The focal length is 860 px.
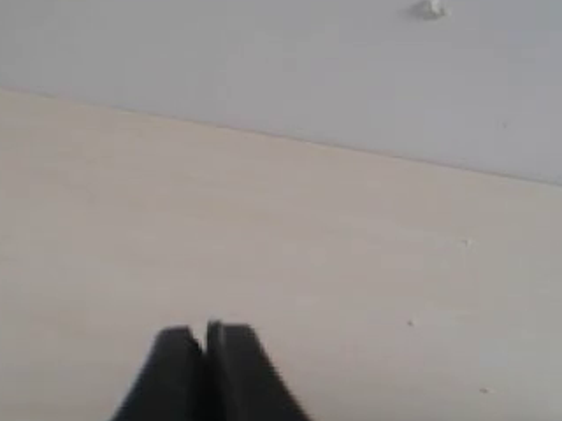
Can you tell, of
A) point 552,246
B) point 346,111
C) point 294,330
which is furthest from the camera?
point 346,111

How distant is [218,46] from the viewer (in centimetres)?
65.2

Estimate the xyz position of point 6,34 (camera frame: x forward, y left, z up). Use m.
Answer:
(0.642, 0.211, 0.135)

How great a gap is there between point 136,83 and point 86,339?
0.280 m

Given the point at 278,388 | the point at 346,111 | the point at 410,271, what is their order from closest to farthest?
the point at 278,388, the point at 410,271, the point at 346,111

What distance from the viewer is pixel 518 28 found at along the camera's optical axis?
65.0cm

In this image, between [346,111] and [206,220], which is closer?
[206,220]

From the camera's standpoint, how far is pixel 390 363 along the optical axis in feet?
1.578

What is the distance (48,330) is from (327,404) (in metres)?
0.147

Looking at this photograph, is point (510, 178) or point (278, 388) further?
point (510, 178)

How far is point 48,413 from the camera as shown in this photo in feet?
1.293

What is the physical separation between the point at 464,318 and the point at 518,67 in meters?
0.229

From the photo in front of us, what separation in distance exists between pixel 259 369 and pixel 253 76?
1.895ft

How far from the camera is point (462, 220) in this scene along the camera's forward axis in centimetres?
64.2

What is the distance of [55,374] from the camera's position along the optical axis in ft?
1.367

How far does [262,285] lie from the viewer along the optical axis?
518 millimetres

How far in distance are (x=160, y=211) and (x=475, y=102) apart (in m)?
0.271

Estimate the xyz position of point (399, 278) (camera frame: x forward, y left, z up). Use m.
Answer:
(0.557, -0.074, -0.042)

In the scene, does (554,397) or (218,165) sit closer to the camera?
(554,397)

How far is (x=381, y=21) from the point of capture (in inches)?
25.38

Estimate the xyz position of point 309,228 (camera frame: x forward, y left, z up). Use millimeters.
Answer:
(585, -19, -12)

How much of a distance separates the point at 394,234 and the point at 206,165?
0.143 meters

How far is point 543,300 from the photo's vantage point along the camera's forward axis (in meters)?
0.571
